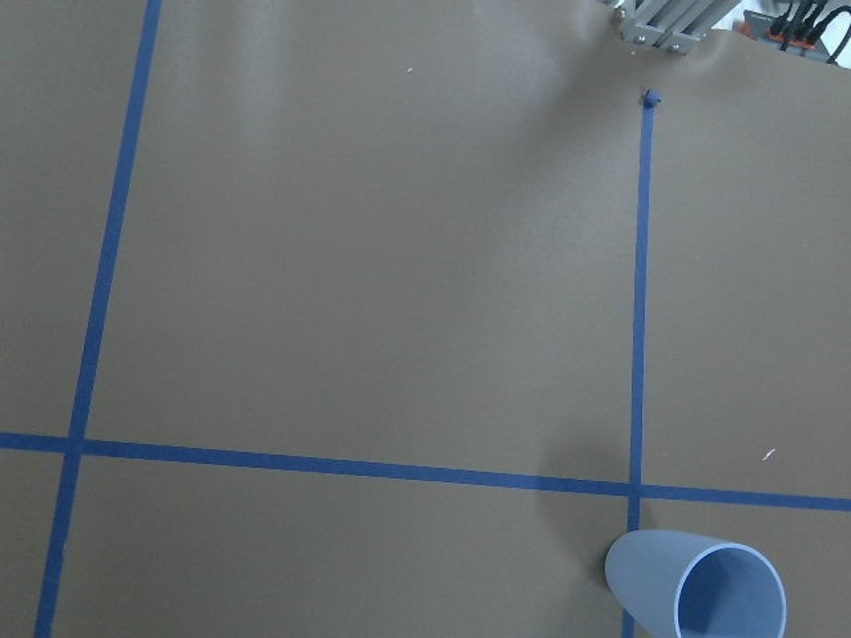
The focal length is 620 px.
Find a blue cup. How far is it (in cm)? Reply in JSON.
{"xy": [710, 570], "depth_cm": 42.3}
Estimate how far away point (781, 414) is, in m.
0.51
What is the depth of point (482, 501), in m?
0.45
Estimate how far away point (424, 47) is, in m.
0.49
